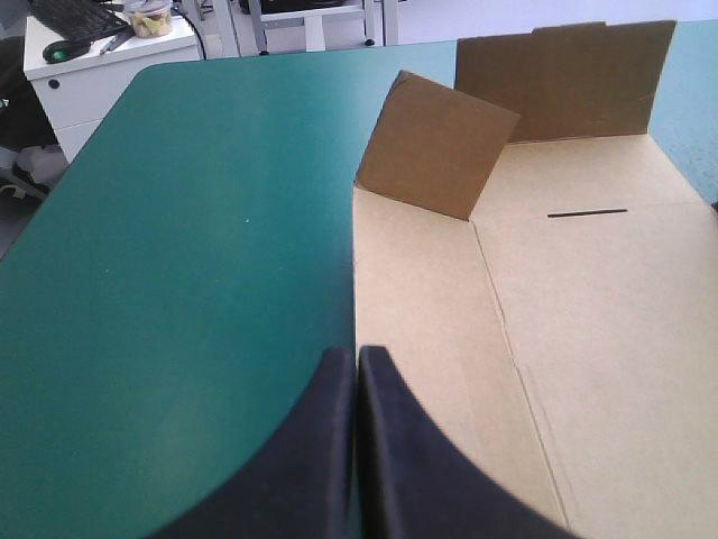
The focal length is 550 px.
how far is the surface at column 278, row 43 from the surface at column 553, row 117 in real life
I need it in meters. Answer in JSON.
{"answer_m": 1.435}
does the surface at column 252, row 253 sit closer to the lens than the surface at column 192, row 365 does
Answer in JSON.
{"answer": false}
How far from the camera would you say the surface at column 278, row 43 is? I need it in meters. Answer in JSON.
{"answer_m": 1.756}
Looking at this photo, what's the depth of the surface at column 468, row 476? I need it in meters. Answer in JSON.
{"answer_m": 0.071}
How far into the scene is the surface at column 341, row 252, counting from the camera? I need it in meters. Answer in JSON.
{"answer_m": 0.424}
